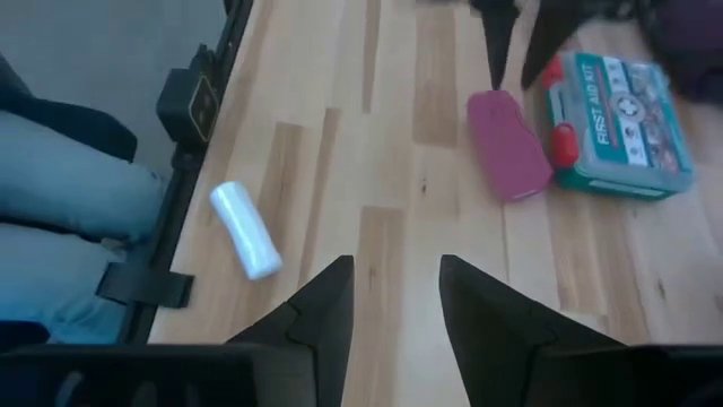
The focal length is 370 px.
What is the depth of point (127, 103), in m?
1.218
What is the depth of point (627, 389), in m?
0.039
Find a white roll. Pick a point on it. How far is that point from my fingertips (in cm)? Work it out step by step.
Where the fingertips would meet: at (397, 268), depth ~ 10.9 cm
White roll: at (260, 258), depth ~ 27.0 cm
Ahead = object depth - fingertip depth = 27.0 - 10.9 = 16.1 cm
Right of the fingertips ~ -8.6 cm
Down from the fingertips ~ 2.0 cm
Straight-line distance = sqrt(ahead**2 + right**2 + down**2) = sqrt(16.1**2 + (-8.6)**2 + 2.0**2) = 18.4 cm
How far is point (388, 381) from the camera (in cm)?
26.5
